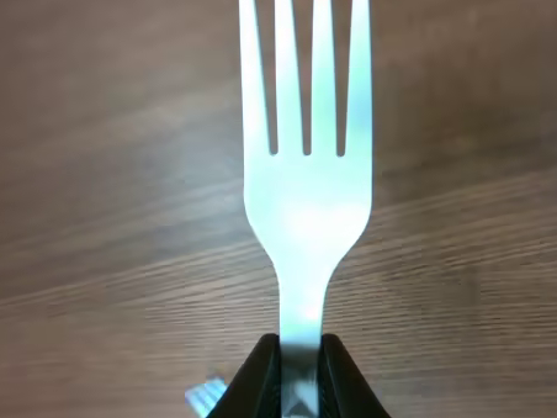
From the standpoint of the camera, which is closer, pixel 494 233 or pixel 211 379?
pixel 494 233

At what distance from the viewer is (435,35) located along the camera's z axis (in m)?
0.153

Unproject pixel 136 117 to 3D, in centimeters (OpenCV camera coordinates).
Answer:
(-6.6, -4.3, 19.2)

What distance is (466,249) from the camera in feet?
0.511

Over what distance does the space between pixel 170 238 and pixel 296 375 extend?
11.5 cm

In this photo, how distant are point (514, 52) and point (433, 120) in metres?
0.038

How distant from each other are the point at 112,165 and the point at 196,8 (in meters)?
0.083

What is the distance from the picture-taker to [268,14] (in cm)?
17.0

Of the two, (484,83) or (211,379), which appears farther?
(211,379)

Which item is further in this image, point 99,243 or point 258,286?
point 99,243

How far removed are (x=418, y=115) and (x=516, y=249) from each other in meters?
0.066

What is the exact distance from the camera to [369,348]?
0.170m

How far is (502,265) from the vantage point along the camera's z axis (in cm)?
15.3

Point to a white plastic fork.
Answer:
[303,174]

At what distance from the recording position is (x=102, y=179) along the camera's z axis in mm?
199

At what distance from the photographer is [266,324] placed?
18.2 centimetres

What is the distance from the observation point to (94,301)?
206mm

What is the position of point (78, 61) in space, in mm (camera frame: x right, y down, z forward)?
(-96, -71, 198)
